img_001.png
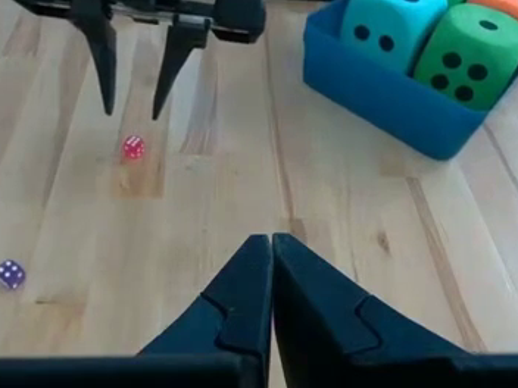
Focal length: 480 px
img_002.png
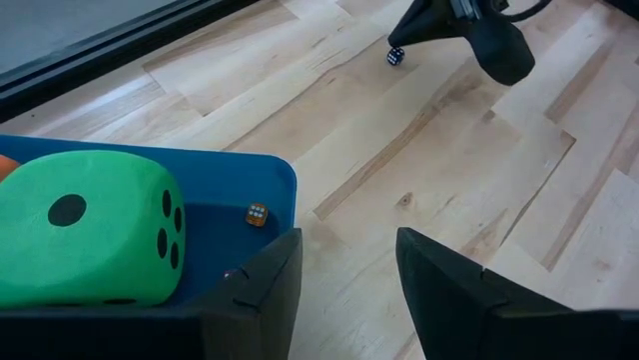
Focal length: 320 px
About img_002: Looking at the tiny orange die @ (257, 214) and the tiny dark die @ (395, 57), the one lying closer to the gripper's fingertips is the tiny orange die.
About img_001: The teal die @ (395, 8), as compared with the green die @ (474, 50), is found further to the left in the image.
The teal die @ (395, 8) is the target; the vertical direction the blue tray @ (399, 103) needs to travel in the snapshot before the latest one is up.
